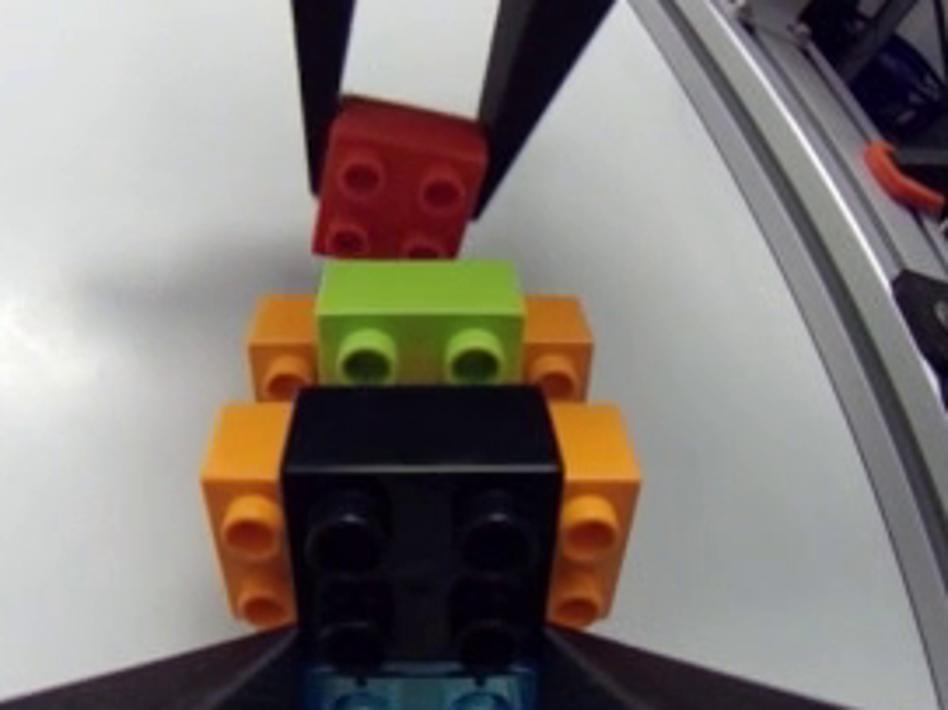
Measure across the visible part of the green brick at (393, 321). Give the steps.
Actual size ~ 3.2 cm
Edge pixels: (316, 321), (526, 321)
Size in the image = 526 - 316 = 210 px
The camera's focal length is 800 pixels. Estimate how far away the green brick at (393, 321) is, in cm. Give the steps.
Depth = focal length * actual size / size in the image = 800 * 3.2 / 210 = 12.2 cm
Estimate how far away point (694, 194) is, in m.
0.282
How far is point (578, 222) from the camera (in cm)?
24.7
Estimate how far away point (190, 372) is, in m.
0.175
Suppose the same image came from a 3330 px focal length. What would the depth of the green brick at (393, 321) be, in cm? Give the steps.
Depth = focal length * actual size / size in the image = 3330 * 3.2 / 210 = 50.7 cm
